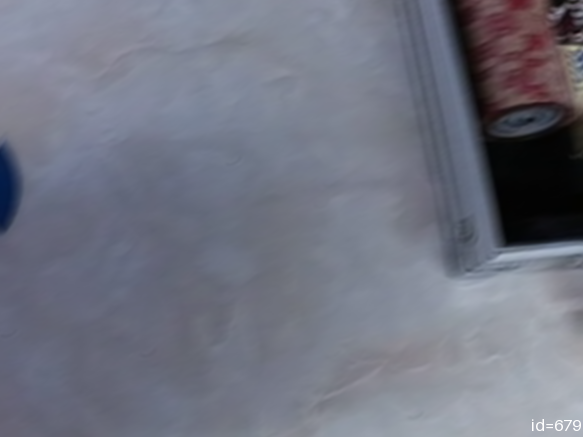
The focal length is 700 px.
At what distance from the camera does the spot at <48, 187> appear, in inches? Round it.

It's 9 inches away.

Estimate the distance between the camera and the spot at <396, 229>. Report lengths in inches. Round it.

10 inches.

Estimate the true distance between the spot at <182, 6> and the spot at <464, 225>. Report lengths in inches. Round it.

My estimate is 5 inches.

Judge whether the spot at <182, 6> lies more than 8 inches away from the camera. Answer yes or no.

Yes.

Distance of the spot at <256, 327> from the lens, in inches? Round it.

I'd say 9 inches.

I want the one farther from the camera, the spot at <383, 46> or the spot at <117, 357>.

Looks like the spot at <383, 46>.

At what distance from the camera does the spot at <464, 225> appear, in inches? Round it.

Depth: 9 inches.

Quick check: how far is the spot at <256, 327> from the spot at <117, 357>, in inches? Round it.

I get 2 inches.

